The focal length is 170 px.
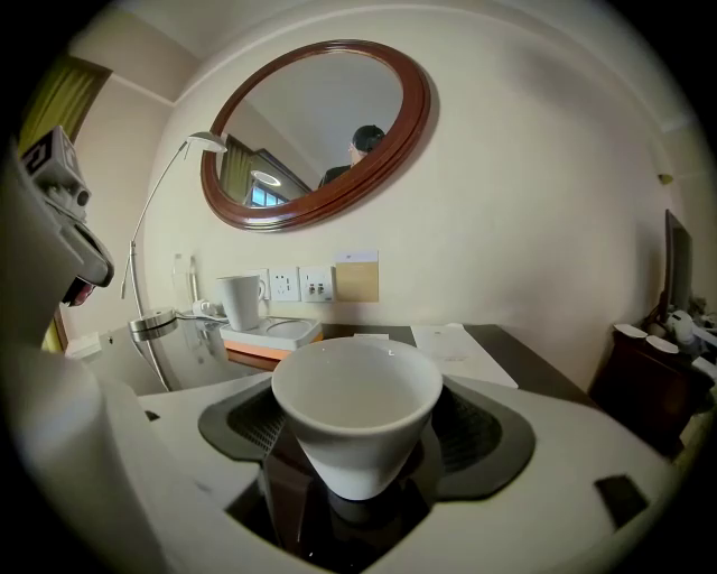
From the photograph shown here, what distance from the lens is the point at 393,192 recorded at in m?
0.347

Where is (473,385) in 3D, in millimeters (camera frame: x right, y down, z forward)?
(62, 53, 76)

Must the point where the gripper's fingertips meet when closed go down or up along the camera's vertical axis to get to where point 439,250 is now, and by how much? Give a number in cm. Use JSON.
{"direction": "up", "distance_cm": 13.9}

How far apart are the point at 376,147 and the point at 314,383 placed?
44.3 cm

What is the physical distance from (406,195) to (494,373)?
0.372m

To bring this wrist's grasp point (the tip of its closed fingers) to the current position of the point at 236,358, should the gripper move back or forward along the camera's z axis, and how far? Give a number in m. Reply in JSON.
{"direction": "forward", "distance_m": 0.137}

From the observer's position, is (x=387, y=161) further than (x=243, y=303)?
Yes

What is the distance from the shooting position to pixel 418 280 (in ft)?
1.198

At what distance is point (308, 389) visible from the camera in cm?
9.4

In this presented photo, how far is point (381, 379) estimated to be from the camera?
10.3cm

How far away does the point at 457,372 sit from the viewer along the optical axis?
19.6 cm

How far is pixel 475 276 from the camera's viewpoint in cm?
34.0

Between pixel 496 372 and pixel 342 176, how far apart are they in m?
0.462

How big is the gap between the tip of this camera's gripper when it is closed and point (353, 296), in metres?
0.292

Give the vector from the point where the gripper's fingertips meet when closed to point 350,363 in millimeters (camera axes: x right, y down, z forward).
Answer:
(0, -3, 2)

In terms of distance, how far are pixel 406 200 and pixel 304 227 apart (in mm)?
251

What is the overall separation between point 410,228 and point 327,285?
23.1 cm

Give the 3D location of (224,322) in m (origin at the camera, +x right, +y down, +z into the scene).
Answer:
(-0.391, 0.094, 0.405)

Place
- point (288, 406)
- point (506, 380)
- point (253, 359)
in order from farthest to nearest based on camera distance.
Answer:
point (253, 359) > point (506, 380) > point (288, 406)

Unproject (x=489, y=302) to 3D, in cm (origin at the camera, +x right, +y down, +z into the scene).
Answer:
(30.2, 3.0, 34.1)

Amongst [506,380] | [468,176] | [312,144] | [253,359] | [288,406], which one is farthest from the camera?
[312,144]

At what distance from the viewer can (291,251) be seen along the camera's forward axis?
0.408 metres

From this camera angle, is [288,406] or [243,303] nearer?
[288,406]

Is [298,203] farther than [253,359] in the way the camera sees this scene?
Yes

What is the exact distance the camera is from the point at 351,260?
1.264ft

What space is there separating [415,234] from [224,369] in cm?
44.0

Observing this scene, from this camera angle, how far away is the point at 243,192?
40.7 centimetres
